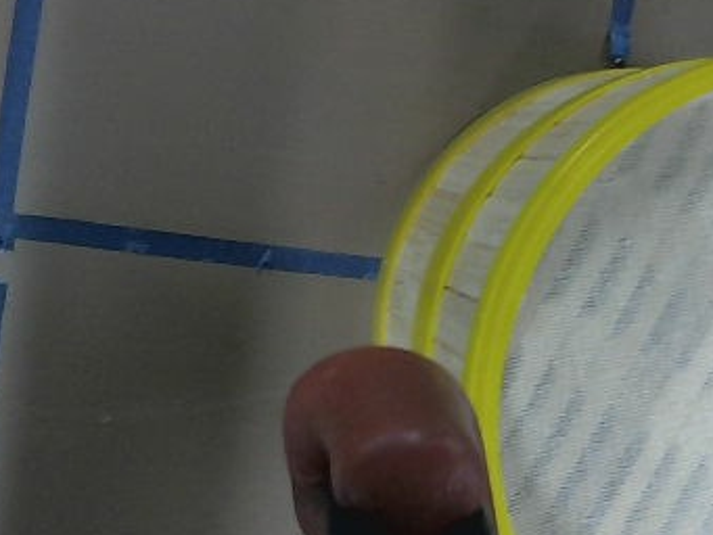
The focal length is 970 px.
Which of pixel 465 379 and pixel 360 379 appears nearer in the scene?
pixel 360 379

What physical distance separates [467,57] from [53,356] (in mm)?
210

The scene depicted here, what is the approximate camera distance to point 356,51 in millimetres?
394

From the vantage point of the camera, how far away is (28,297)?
1.252 feet

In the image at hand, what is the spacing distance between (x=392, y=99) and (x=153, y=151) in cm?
10.0

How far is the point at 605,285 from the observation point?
1.097 feet

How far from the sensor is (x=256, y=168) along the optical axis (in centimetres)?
39.3

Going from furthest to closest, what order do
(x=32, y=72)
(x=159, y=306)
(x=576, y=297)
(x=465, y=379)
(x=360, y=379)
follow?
(x=159, y=306)
(x=32, y=72)
(x=576, y=297)
(x=465, y=379)
(x=360, y=379)

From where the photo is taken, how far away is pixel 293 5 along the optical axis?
385 millimetres

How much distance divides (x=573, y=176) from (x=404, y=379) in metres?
0.147

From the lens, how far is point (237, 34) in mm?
382

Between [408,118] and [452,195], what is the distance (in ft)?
0.169

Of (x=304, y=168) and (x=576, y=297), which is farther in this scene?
(x=304, y=168)

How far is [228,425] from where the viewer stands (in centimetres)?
41.0

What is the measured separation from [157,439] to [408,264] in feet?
0.416

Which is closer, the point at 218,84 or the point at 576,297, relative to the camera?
the point at 576,297

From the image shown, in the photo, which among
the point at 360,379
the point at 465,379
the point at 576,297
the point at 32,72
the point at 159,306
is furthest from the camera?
the point at 159,306

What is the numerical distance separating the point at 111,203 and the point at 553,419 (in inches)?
7.35

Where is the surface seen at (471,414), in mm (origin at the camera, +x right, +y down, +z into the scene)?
(20, 26, 173)

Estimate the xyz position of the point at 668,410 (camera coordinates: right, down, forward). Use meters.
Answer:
(0.110, 0.050, 0.352)

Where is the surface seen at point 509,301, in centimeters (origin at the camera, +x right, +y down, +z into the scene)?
(4.7, 1.0, 30.4)

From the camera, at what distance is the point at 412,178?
1.342 ft

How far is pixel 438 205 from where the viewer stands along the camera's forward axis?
377mm
